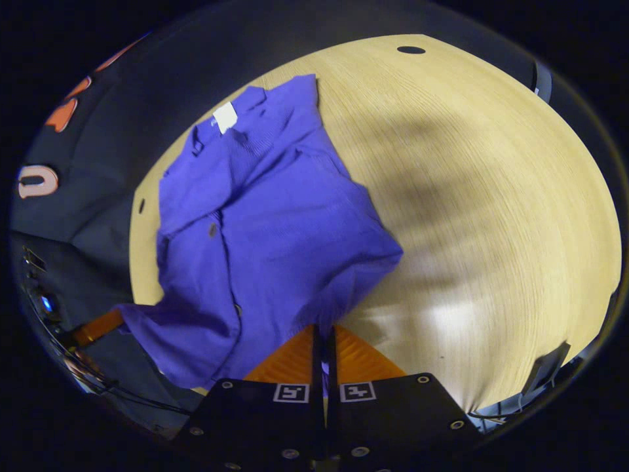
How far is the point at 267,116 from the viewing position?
0.268 meters

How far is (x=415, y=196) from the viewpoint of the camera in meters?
0.170

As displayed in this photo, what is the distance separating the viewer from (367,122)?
20.4cm

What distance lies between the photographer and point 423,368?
0.136 meters

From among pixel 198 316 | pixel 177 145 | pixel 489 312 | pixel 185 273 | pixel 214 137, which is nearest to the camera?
pixel 489 312

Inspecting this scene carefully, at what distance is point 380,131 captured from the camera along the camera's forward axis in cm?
19.6

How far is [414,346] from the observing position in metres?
0.145

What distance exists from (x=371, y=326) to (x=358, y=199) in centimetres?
12.9

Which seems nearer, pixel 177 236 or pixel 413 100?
pixel 413 100

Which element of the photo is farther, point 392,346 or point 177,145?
point 177,145

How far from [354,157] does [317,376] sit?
21.3cm

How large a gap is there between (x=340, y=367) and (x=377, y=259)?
0.342ft

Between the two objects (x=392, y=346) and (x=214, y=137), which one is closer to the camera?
(x=392, y=346)

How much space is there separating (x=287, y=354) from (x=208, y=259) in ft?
0.631

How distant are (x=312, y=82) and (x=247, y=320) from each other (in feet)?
1.253

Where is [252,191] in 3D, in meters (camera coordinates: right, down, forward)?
(-0.074, -0.061, 0.238)

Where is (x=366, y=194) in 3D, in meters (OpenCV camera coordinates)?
(0.047, -0.043, 0.182)

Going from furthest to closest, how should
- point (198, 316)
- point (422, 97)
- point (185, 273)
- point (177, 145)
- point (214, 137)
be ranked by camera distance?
point (177, 145) > point (214, 137) > point (185, 273) > point (198, 316) > point (422, 97)

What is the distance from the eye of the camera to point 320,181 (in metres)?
0.202

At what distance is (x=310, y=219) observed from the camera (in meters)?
0.196

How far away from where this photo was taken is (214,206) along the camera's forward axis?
0.237m

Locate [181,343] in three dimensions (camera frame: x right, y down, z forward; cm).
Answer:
(-17.1, 15.4, 19.4)

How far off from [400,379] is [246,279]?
18.8cm
